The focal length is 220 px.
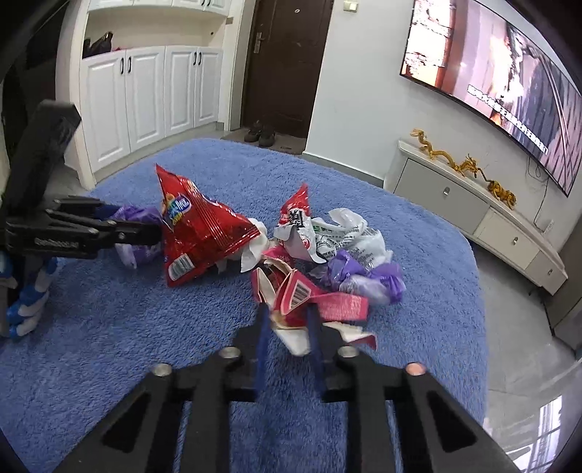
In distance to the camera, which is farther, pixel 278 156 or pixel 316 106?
pixel 316 106

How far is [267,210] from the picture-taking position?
0.248m

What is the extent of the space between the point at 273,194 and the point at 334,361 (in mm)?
230

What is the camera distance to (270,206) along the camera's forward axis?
0.830 ft

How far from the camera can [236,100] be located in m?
1.843

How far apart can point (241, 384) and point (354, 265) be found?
4.36 inches

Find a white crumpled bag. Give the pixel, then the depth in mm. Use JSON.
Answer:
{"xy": [346, 237], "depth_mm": 164}

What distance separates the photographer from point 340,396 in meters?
0.065

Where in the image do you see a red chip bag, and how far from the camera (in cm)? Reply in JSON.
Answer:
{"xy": [196, 226], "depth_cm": 13.8}

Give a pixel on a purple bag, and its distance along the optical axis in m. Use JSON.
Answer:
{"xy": [367, 276], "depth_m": 0.150}

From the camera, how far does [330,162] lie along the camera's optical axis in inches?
57.44

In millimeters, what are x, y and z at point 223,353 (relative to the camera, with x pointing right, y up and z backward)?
(-24, -38, -77)

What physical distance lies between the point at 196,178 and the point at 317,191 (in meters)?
0.170

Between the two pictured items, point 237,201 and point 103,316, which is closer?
point 103,316

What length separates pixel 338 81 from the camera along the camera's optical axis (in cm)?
106.4

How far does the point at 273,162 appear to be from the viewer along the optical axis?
346 mm

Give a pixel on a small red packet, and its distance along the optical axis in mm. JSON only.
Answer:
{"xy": [297, 207], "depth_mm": 182}

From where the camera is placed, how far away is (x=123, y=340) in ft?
0.385

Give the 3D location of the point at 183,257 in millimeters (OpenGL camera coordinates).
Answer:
(-71, -3, -142)

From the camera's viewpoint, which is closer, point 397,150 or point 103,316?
point 103,316

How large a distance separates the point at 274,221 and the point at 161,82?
1804mm
